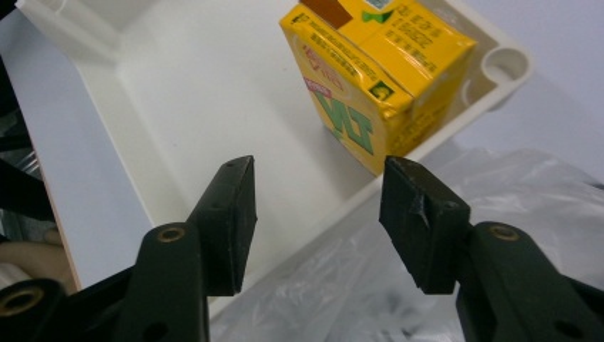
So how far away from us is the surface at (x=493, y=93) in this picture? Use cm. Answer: 12.3cm.
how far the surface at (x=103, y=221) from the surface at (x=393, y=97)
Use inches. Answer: 10.0in.
